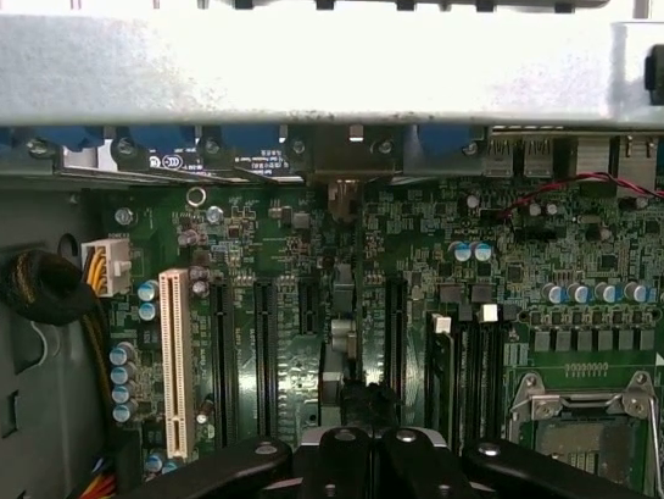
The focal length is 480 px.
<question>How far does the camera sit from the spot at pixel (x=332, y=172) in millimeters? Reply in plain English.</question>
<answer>About 116 mm.</answer>
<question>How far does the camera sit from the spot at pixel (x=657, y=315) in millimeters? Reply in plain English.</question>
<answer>The depth is 230 mm.</answer>
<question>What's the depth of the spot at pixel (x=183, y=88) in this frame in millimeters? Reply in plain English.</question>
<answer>Roughly 72 mm from the viewpoint.</answer>
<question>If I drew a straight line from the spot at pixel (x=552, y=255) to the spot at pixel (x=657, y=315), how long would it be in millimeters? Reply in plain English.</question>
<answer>My estimate is 62 mm.</answer>
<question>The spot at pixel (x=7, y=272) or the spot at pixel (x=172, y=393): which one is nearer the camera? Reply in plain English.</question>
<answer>the spot at pixel (x=7, y=272)</answer>
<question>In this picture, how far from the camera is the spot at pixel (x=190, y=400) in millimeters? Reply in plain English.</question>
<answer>227 mm.</answer>
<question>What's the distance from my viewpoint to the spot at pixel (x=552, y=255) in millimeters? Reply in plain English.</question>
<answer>Roughly 227 mm.</answer>
